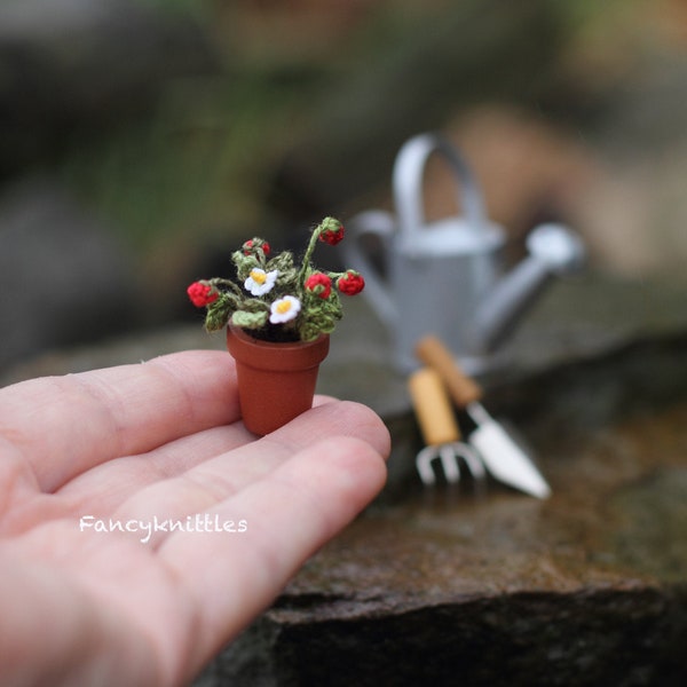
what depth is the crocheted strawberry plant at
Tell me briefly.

10.0 in.

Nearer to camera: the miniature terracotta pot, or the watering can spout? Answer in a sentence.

The miniature terracotta pot is closest.

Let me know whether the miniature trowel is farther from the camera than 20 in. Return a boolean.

false

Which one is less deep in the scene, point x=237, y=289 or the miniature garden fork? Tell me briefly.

Should be point x=237, y=289.

